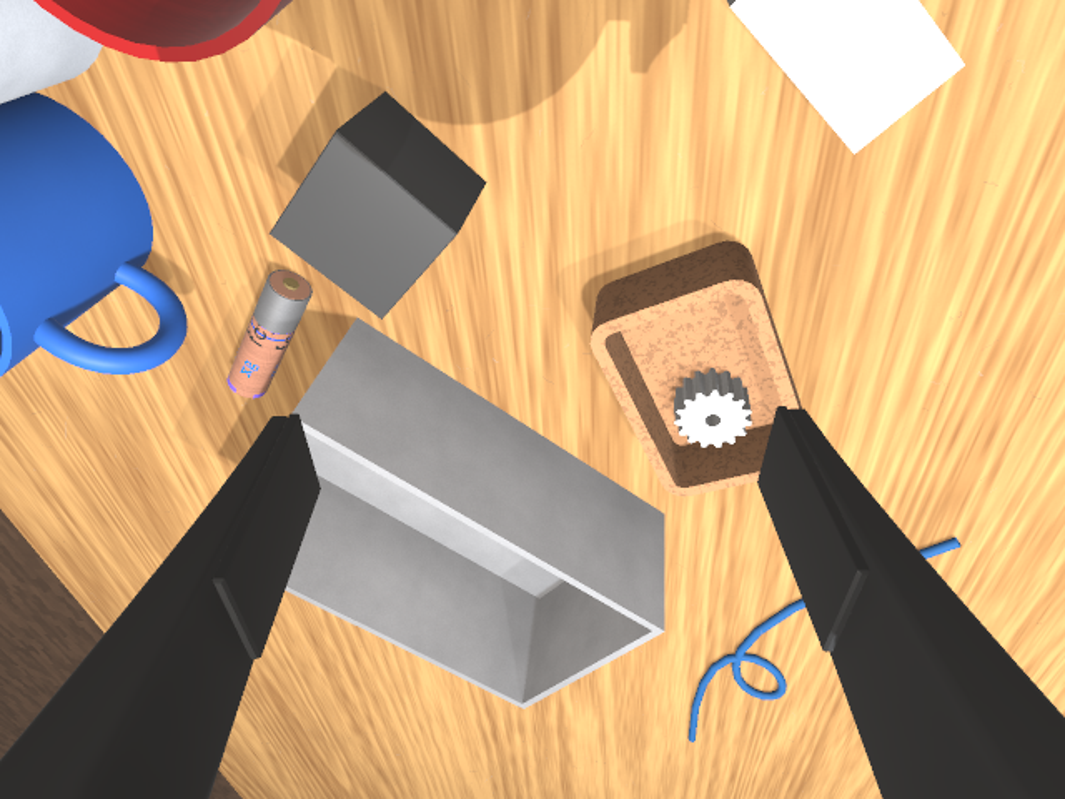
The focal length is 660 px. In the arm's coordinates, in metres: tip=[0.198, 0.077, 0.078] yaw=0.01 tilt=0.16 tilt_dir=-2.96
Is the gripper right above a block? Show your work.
Block: pixel (378, 205)
Spot straight below the gripper: (604, 138)
Error right in the picture ≈ -0.067 m
Error up in the picture ≈ -0.009 m
Picture right, in the arm's axes = (cos(yaw), sin(yaw)) = (cos(0.01), sin(0.01)) = (1.000, 0.010)
Picture up, in the arm's axes = (-sin(yaw), cos(yaw)) = (-0.010, 1.000)
Move = error right × picture right + error up × picture up = -0.067 × (1.000, 0.010) + (-0.009) × (-0.010, 1.000) = (-0.067, -0.010) m
New position = tip + move = (0.198, 0.077) + (-0.067, -0.010) = (0.131, 0.067) m
Distance to move = √((-0.067)² + (-0.010)²) = 0.068 m
Lined up (within 0.02 m)? 0.068 ≥ 0.02, so no
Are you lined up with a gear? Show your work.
Gear: pixel (713, 408)
Spot straight below the gripper: (604, 138)
Error right in the picture ≈ 0.050 m
Error up in the picture ≈ -0.100 m
Picture right, in the arm's axes = (cos(yaw), sin(yaw)) = (cos(0.01), sin(0.01)) = (1.000, 0.010)
Picture up, in the arm's axes = (-sin(yaw), cos(yaw)) = (-0.010, 1.000)
Move = error right × picture right + error up × picture up = 0.050 × (1.000, 0.010) + (-0.100) × (-0.010, 1.000) = (0.051, -0.100) m
New position = tip + move = (0.198, 0.077) + (0.051, -0.100) = (0.249, -0.023) m
Distance to move = √(0.051² + (-0.100)²) = 0.112 m
Lined up (within 0.02 m)? 0.112 ≥ 0.02, so no
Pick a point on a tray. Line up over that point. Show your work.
Tray: pixel (689, 350)
Spot straight below the gripper: (604, 138)
Error right in the picture ≈ 0.039 m
Error up in the picture ≈ -0.082 m
Picture right, in the arm's axes = (cos(yaw), sin(yaw)) = (cos(0.01), sin(0.01)) = (1.000, 0.010)
Picture up, in the arm's axes = (-sin(yaw), cos(yaw)) = (-0.010, 1.000)
Move = error right × picture right + error up × picture up = 0.039 × (1.000, 0.010) + (-0.082) × (-0.010, 1.000) = (0.040, -0.082) m
New position = tip + move = (0.198, 0.077) + (0.040, -0.082) = (0.238, -0.005) m
Distance to move = √(0.040² + (-0.082)²) = 0.091 m
Lined up before moving (within 0.02 m)? 0.091 ≥ 0.02, so no
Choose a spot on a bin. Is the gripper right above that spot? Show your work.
Bin: pixel (451, 566)
Spot straight below the gripper: (604, 138)
Error right in the picture ≈ -0.072 m
Error up in the picture ≈ -0.231 m
Picture right, in the arm's axes = (cos(yaw), sin(yaw)) = (cos(0.01), sin(0.01)) = (1.000, 0.010)
Picture up, in the arm's axes = (-sin(yaw), cos(yaw)) = (-0.010, 1.000)
Move = error right × picture right + error up × picture up = -0.072 × (1.000, 0.010) + (-0.231) × (-0.010, 1.000) = (-0.070, -0.232) m
New position = tip + move = (0.198, 0.077) + (-0.070, -0.232) = (0.128, -0.155) m
Distance to move = √((-0.070)² + (-0.232)²) = 0.242 m
Lined up (within 0.02 m)? 0.242 ≥ 0.02, so no
